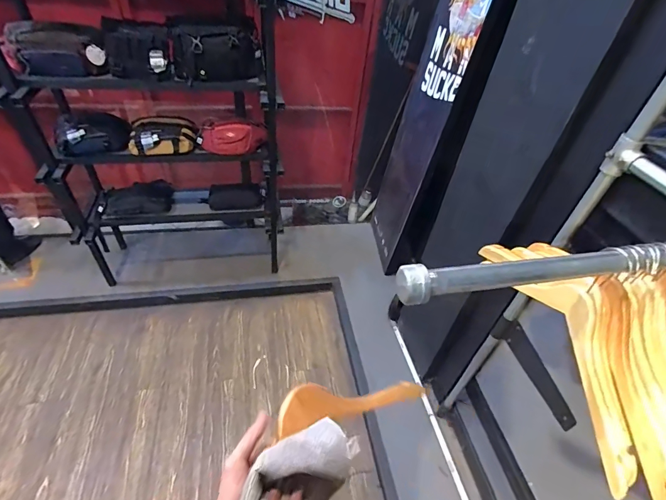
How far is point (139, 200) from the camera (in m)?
1.597
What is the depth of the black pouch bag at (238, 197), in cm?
174.8
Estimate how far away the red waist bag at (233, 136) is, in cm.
147.8
